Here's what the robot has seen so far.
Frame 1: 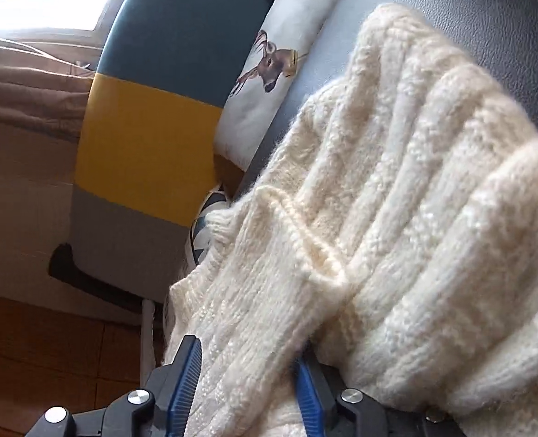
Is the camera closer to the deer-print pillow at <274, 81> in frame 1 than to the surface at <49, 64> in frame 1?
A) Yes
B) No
A
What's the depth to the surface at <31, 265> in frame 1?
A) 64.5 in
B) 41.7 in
B
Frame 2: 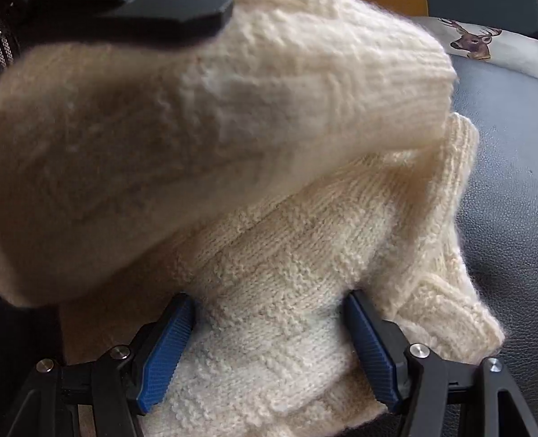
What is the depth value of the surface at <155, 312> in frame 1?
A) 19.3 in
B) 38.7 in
B
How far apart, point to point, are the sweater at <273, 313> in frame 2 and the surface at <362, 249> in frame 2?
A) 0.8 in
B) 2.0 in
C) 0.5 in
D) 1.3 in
B
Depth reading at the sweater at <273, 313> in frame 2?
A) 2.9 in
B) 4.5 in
B
